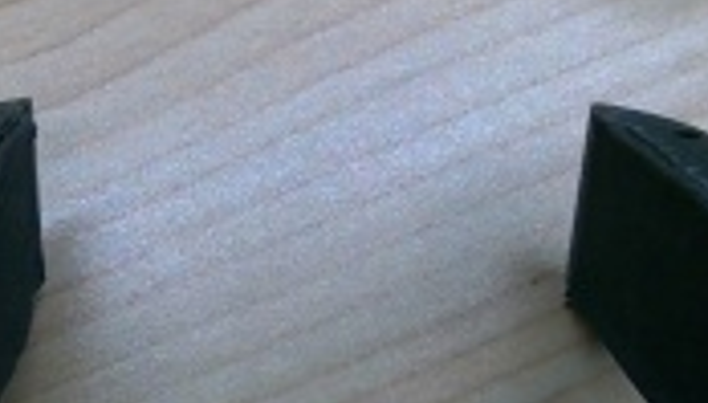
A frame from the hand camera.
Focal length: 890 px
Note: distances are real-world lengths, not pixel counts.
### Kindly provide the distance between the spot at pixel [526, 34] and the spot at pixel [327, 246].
About 0.044 meters

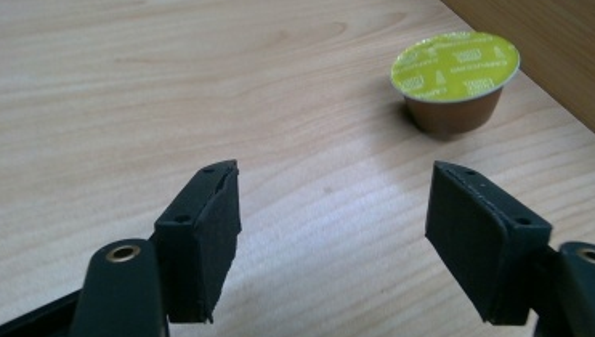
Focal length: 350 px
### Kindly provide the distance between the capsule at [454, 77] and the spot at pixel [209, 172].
About 0.115 meters

